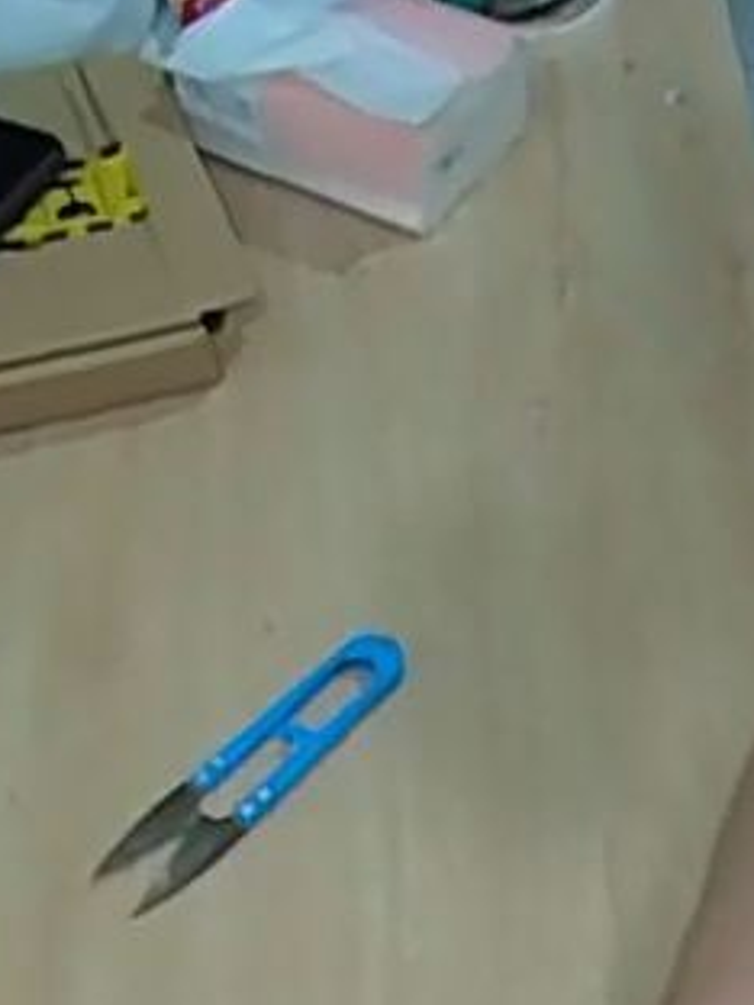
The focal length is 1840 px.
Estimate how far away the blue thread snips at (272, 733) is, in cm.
57.9
